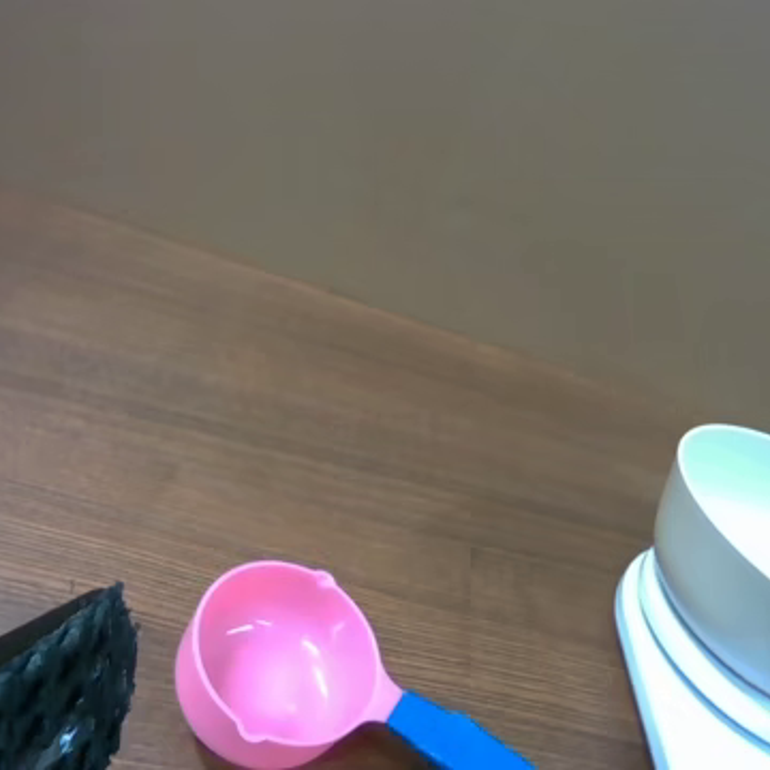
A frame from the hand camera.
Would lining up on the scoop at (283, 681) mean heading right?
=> No
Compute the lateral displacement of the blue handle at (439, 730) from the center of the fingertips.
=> From here, 0.5 in to the left.
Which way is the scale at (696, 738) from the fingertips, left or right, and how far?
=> It's 3.9 in to the right.
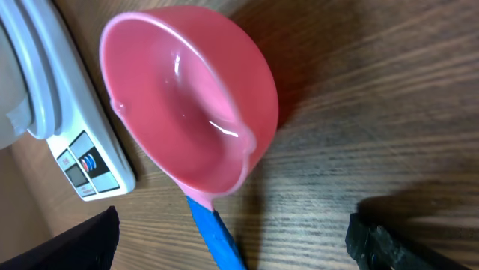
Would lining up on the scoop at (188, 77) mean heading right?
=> No
